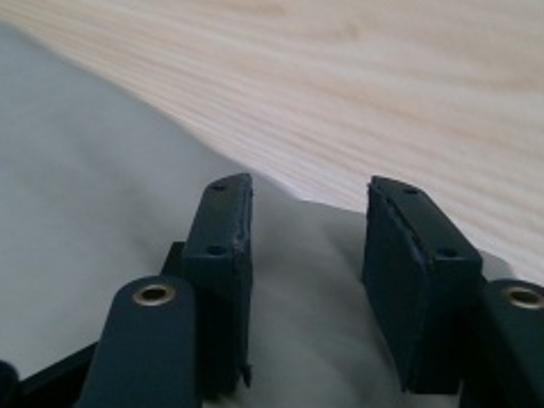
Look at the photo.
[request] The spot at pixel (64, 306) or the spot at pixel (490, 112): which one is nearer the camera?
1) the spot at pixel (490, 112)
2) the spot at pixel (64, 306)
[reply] 2)
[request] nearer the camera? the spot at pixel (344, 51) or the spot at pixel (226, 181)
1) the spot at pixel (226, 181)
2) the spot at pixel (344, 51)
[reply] 1)
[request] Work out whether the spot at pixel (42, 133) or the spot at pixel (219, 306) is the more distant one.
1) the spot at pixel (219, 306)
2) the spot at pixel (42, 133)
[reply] 2)
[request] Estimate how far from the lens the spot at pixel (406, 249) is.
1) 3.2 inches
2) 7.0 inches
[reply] 1)
